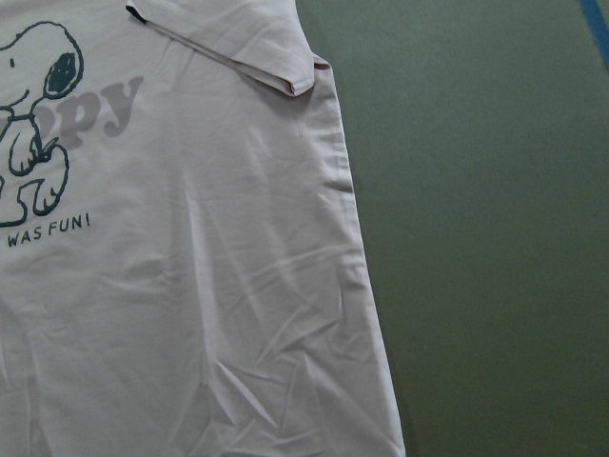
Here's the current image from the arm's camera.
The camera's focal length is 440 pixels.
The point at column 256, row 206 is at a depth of 294 mm.
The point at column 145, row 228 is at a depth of 304 mm.
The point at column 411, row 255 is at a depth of 269 mm.
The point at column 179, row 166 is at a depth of 311 mm.
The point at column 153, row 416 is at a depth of 273 mm.
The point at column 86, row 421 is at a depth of 279 mm.
